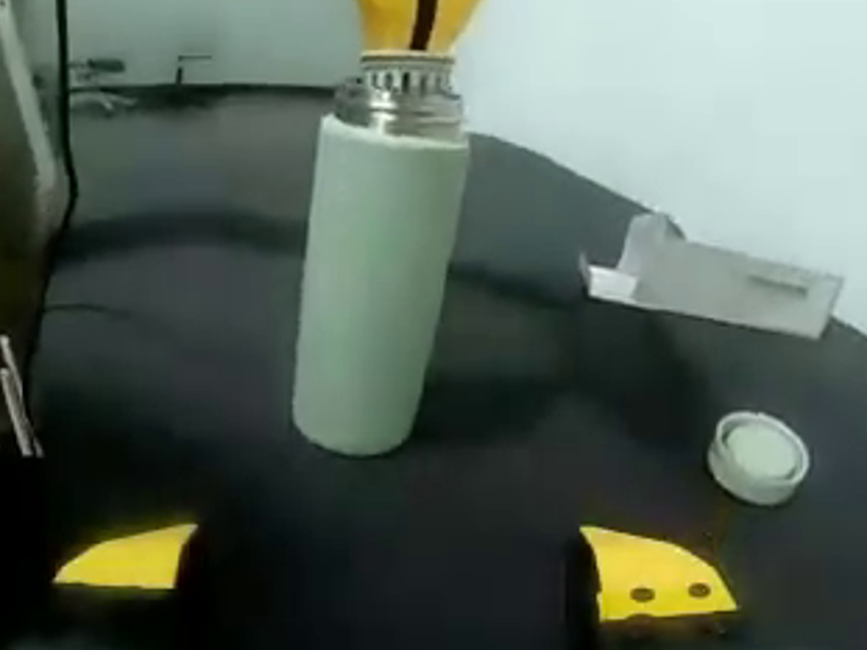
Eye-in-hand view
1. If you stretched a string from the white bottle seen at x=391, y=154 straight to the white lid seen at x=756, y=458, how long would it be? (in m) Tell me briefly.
Straight-line distance, the white bottle seen at x=391, y=154 to the white lid seen at x=756, y=458: 0.252m.
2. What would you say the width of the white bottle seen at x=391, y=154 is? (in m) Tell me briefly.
The white bottle seen at x=391, y=154 is roughly 0.057m across.
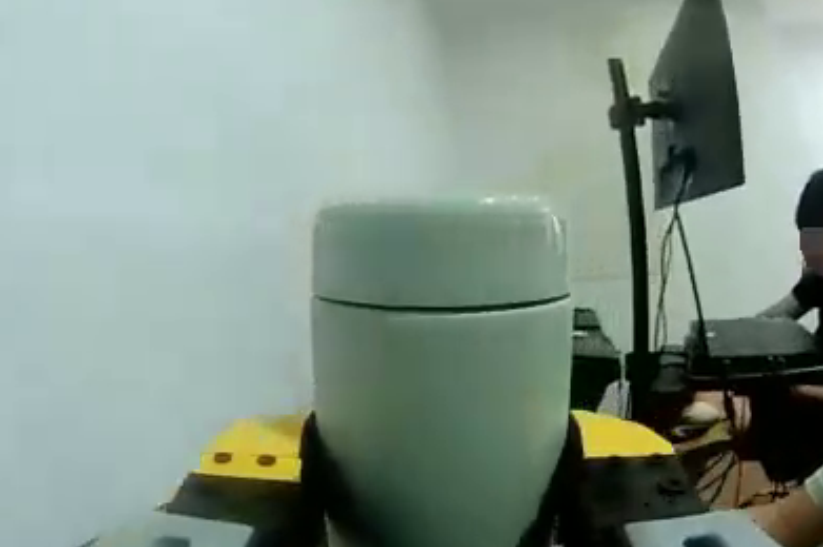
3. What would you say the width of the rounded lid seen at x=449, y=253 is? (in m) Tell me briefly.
The rounded lid seen at x=449, y=253 is roughly 0.018m across.
